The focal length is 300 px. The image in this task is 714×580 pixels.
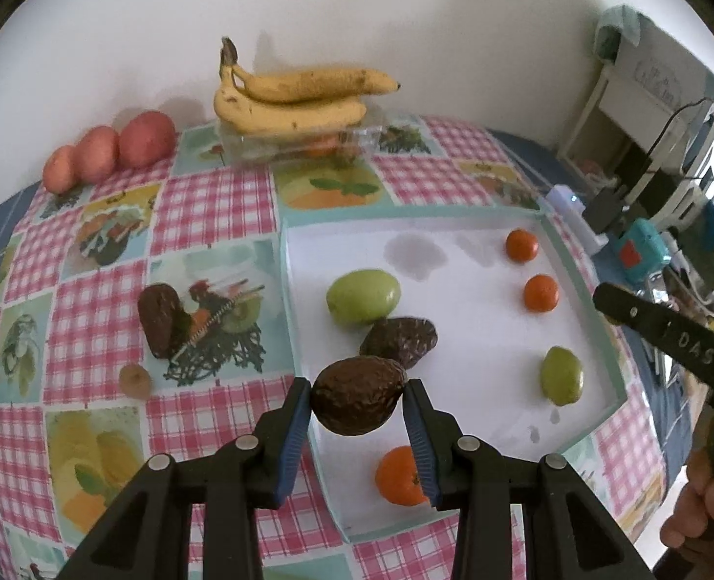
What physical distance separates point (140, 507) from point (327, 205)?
0.27 m

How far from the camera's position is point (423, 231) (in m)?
0.27

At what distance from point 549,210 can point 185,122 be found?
0.53 m

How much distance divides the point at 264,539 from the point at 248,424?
0.262ft

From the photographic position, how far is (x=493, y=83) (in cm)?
39.5

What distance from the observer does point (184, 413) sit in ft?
0.55

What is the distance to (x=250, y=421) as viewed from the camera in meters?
0.17

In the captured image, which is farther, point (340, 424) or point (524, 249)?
point (524, 249)

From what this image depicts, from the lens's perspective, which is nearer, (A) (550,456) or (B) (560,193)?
(A) (550,456)

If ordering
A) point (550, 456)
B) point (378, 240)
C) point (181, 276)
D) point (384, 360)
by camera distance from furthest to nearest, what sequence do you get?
1. point (378, 240)
2. point (181, 276)
3. point (384, 360)
4. point (550, 456)

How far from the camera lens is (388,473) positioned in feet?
0.48

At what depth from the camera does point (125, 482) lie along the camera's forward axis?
0.13 meters

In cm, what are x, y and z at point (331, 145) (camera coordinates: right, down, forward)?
(-2.6, -15.0, 28.5)

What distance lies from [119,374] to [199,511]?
10.7 cm

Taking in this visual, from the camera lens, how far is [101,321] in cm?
18.5

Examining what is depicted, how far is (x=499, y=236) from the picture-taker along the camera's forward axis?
291mm

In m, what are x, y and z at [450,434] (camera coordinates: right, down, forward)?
(0.027, 0.041, 0.077)

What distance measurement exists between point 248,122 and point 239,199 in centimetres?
7.7

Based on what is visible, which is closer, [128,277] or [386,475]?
[386,475]

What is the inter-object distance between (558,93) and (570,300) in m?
0.48

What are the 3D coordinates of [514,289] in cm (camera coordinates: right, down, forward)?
(15.0, -0.2, 26.0)

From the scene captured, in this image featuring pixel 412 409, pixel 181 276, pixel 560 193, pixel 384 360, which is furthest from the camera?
pixel 560 193

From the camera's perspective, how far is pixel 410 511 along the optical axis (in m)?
0.15
